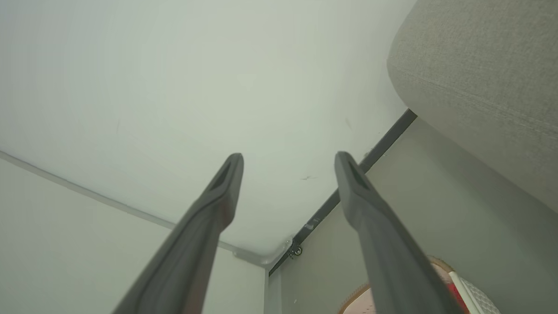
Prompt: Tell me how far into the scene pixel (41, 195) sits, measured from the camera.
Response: around 84.3cm

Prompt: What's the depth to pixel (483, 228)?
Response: around 47.4cm

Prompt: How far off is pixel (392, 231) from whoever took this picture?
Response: around 7.8cm

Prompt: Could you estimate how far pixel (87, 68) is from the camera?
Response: around 69.5cm

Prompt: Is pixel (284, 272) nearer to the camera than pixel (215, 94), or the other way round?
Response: pixel (215, 94)

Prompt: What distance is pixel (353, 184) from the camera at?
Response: around 9.9cm

